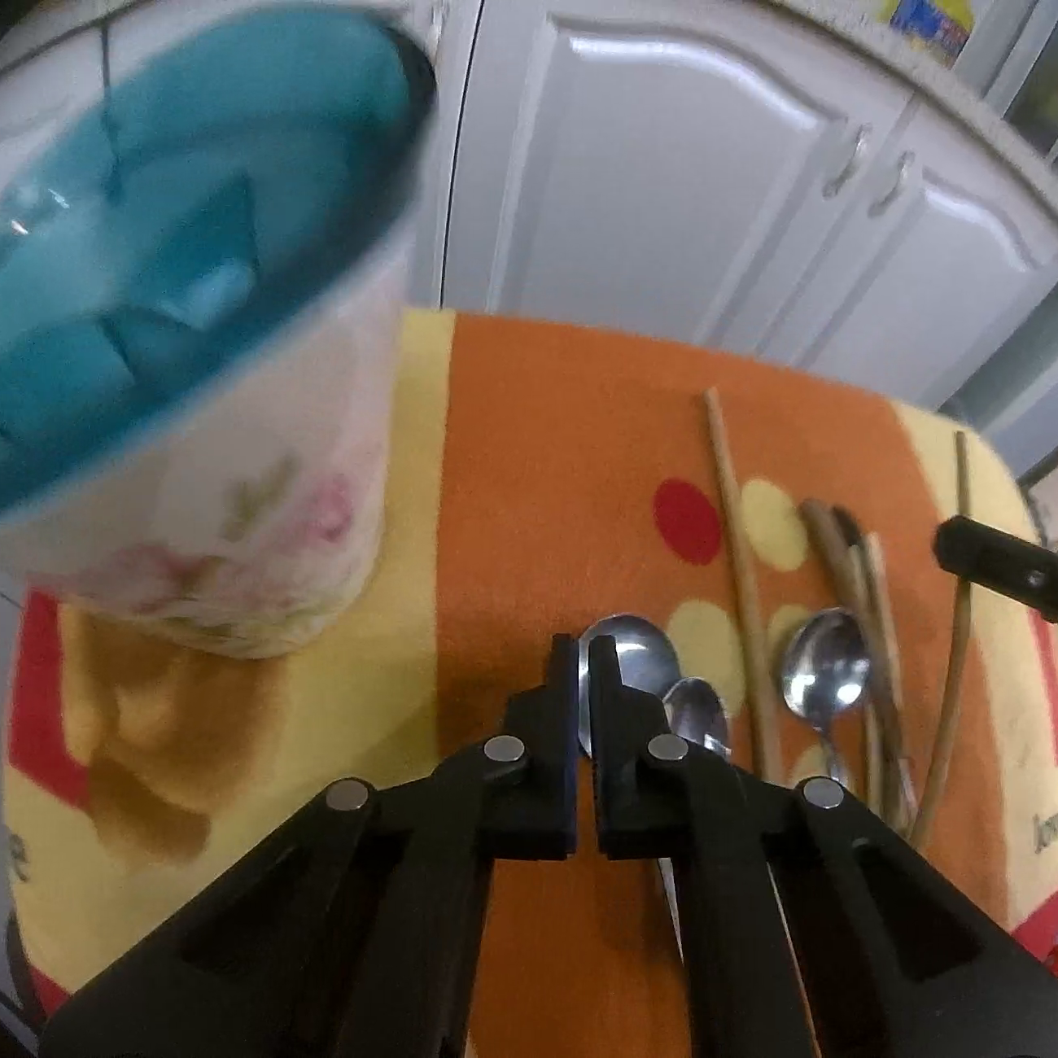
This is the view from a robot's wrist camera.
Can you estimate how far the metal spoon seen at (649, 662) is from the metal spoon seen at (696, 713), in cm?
around 2.2 cm

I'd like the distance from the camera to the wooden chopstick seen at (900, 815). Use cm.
around 14.0 cm

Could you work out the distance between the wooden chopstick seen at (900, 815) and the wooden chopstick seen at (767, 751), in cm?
around 7.1 cm

